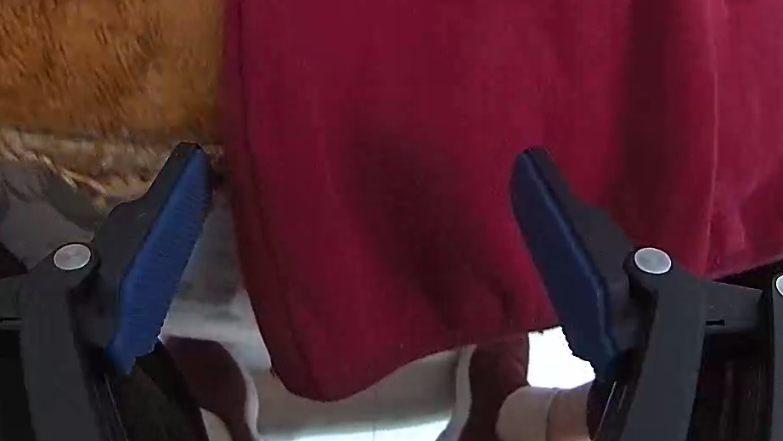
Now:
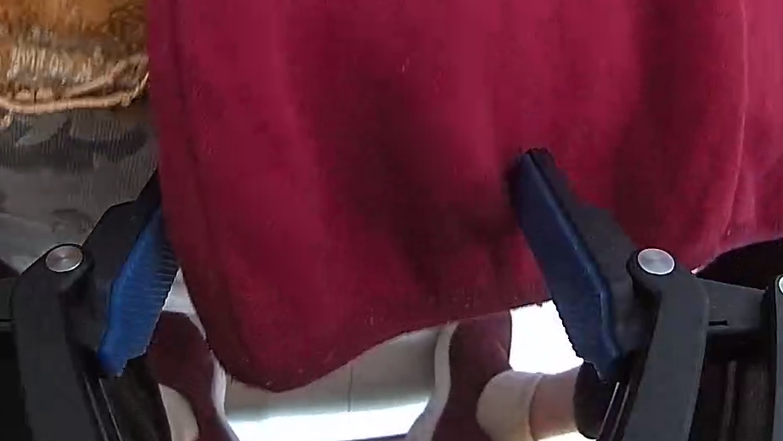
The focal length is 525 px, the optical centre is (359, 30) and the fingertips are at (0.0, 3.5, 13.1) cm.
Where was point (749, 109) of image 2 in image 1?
[725, 147]
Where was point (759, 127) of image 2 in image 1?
[740, 162]
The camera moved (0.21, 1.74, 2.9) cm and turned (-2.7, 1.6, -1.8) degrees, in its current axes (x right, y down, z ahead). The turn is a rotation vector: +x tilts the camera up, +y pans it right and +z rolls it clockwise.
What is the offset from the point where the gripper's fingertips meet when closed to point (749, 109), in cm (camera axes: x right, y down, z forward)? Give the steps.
In image 1: (725, 147)
Lens distortion: too large to triangulate
Estimated depth ≈ 14.9 cm
Right of the camera ≈ 14.0 cm
Down from the camera ≈ 2.8 cm
Offset = (right, down, depth) − fingertips = (14.0, 2.8, 14.9) − (0.0, 3.5, 13.1) = (14.0, -0.7, 1.8) cm
Between the fingers? no
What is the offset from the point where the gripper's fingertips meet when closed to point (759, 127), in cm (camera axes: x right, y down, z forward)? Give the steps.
In image 1: (740, 162)
Lens distortion: too large to triangulate
Estimated depth ≈ 15.3 cm
Right of the camera ≈ 15.1 cm
Down from the camera ≈ 3.6 cm
Offset = (right, down, depth) − fingertips = (15.1, 3.6, 15.3) − (0.0, 3.5, 13.1) = (15.1, 0.1, 2.2) cm
Between the fingers? no
